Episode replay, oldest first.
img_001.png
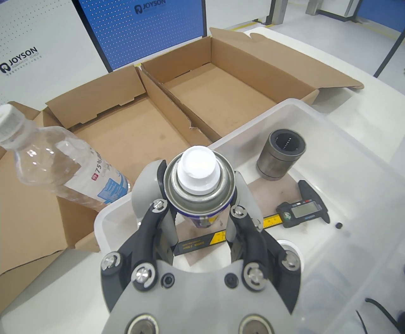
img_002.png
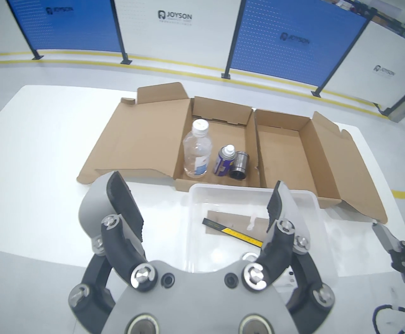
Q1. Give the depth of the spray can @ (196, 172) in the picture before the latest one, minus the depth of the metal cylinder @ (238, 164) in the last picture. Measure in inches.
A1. -13.3 inches

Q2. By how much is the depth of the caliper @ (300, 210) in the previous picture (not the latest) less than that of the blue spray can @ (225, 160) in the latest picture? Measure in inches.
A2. 6.5 inches

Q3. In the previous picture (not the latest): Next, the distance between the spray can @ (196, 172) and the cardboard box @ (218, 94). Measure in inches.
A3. around 13.7 inches

